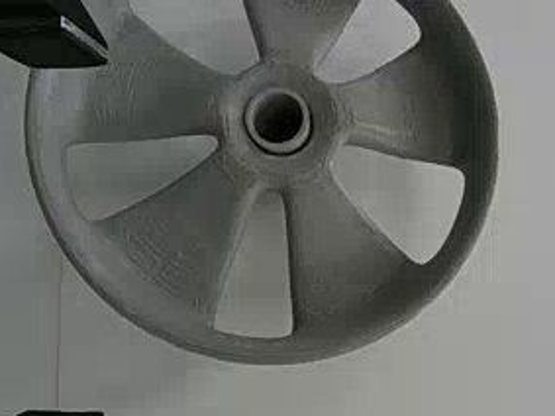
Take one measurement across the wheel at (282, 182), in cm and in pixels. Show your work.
True size ≈ 26.9 cm
Edges: (34, 182), (493, 182)
Apparent size = 493 − 34 = 459 px
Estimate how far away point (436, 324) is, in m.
0.347
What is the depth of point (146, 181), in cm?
36.2
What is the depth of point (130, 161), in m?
0.364
